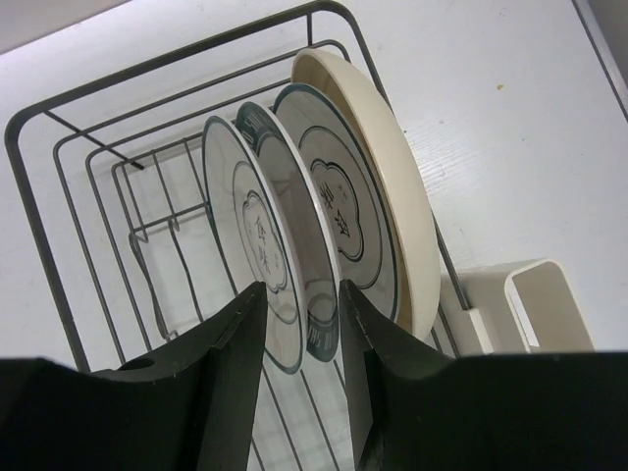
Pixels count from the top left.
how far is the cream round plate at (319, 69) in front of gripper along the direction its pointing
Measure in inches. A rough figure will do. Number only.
5

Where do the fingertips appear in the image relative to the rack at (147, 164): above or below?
below

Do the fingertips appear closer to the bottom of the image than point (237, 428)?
no

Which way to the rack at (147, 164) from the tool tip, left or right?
left

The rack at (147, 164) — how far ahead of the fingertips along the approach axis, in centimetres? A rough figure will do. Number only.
21

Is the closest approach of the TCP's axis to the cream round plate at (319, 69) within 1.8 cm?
no

